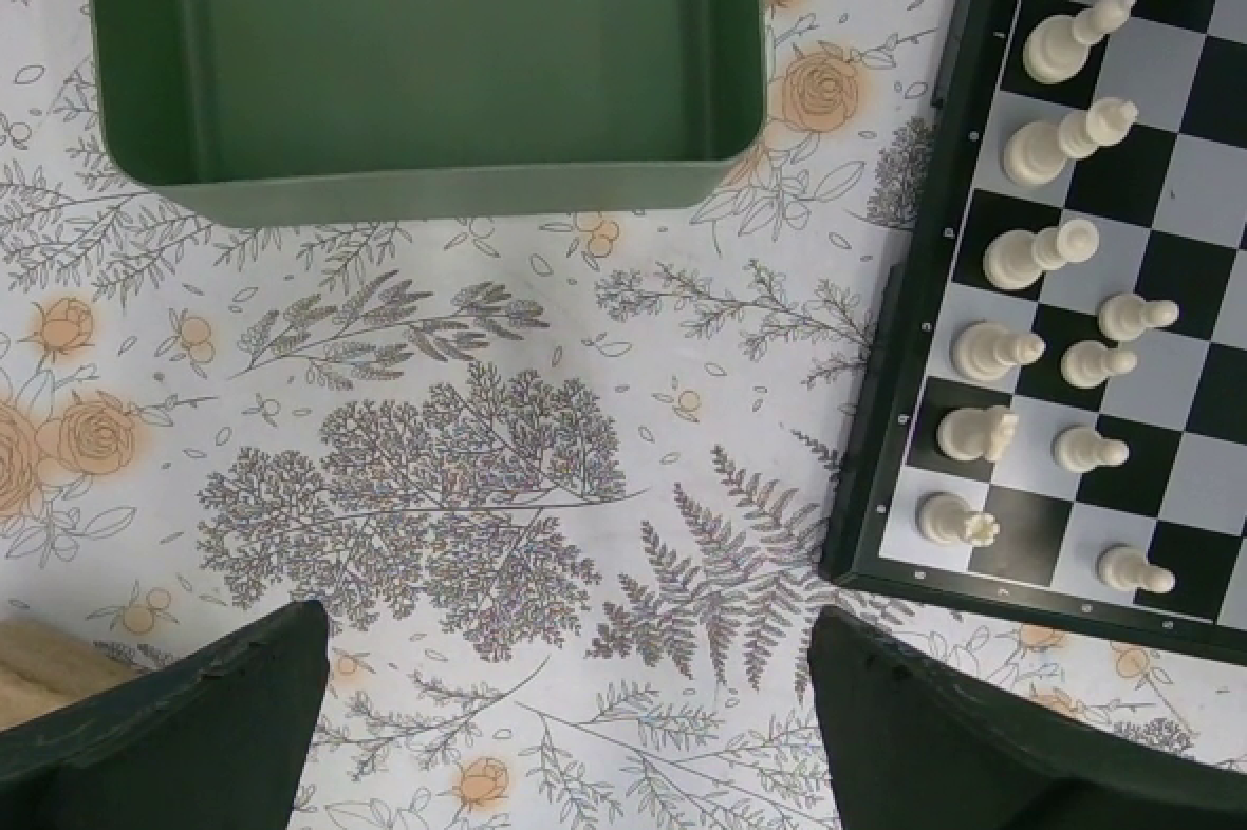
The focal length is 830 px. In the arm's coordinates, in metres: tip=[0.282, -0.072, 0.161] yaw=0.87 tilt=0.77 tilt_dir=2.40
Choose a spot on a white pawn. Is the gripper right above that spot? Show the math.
White pawn: at (1089, 364)
Going straight down, the gripper lands at: (551, 525)
Offset right in the image ≈ 0.180 m
Offset up in the image ≈ 0.060 m
Image right, in the arm's axes = (cos(yaw), sin(yaw)) = (cos(0.87), sin(0.87)) = (0.645, 0.764)
Image up, in the arm's axes = (-sin(yaw), cos(yaw)) = (-0.764, 0.645)
Move = offset right * image right + offset up * image up = 0.180 * (0.645, 0.764) + 0.060 * (-0.764, 0.645) = (0.070, 0.176) m
New position = tip + move = (0.282, -0.072) + (0.070, 0.176) = (0.352, 0.104) m
Distance to move = sqrt(0.070^2 + 0.176^2) = 0.189 m
Lined up (within 0.02 m)? 0.189 >= 0.02, so no
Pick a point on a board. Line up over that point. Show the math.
Board: at (1165, 195)
Going straight down, the gripper lands at: (551, 525)
Offset right in the image ≈ 0.206 m
Offset up in the image ≈ 0.117 m
Image right, in the arm's axes = (cos(yaw), sin(yaw)) = (cos(0.87), sin(0.87)) = (0.645, 0.764)
Image up, in the arm's axes = (-sin(yaw), cos(yaw)) = (-0.764, 0.645)
Move = offset right * image right + offset up * image up = 0.206 * (0.645, 0.764) + 0.117 * (-0.764, 0.645) = (0.043, 0.233) m
New position = tip + move = (0.282, -0.072) + (0.043, 0.233) = (0.325, 0.161) m
Distance to move = sqrt(0.043^2 + 0.233^2) = 0.237 m
Lined up already (within 0.02 m)? 0.237 >= 0.02, so no
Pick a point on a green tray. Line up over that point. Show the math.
Green tray: at (258, 110)
Going straight down, the gripper lands at: (551, 525)
Offset right in the image ≈ -0.101 m
Offset up in the image ≈ 0.141 m
Image right, in the arm's axes = (cos(yaw), sin(yaw)) = (cos(0.87), sin(0.87)) = (0.645, 0.764)
Image up, in the arm's axes = (-sin(yaw), cos(yaw)) = (-0.764, 0.645)
Move = offset right * image right + offset up * image up = -0.101 * (0.645, 0.764) + 0.141 * (-0.764, 0.645) = (-0.173, 0.014) m
New position = tip + move = (0.282, -0.072) + (-0.173, 0.014) = (0.109, -0.058) m
Distance to move = sqrt((-0.173)^2 + 0.014^2) = 0.174 m
Lined up already (within 0.02 m)? 0.174 >= 0.02, so no
